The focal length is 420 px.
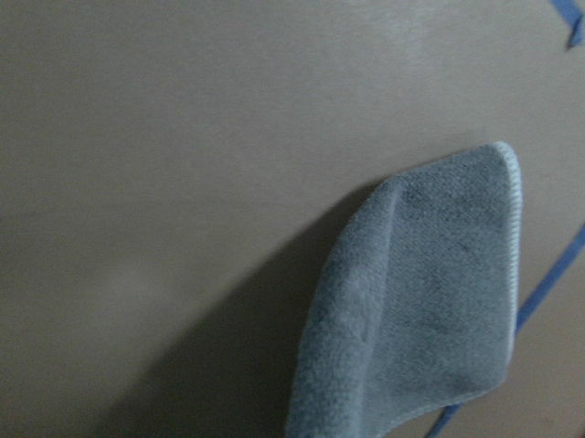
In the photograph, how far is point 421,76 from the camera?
20.0 centimetres

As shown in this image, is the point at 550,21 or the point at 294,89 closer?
the point at 294,89

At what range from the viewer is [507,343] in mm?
238

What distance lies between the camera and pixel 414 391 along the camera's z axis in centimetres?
22.3

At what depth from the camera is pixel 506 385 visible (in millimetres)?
254

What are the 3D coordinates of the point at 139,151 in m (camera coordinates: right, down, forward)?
(-0.063, -0.027, 0.172)

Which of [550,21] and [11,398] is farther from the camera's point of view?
[550,21]

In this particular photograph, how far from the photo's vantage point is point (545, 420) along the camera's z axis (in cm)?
27.1

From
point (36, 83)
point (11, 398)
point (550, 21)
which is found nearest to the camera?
point (36, 83)

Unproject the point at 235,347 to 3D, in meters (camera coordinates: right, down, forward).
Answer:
(-0.028, 0.062, 0.201)

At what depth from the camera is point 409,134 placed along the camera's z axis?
0.20 m

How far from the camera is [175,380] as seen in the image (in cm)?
19.6

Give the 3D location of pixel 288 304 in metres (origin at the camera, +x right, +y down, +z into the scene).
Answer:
(-0.003, 0.042, 0.203)

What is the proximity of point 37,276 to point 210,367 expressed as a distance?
85mm

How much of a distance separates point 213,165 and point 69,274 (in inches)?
2.91

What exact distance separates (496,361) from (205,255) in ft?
0.57

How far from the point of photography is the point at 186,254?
0.611 feet

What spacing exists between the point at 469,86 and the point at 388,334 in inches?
5.09

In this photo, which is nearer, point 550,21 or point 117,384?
point 117,384

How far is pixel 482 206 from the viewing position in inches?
8.54

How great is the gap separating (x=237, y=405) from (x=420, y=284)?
0.356 ft

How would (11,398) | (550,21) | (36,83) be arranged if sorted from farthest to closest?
1. (550,21)
2. (11,398)
3. (36,83)

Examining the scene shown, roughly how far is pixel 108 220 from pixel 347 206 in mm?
106
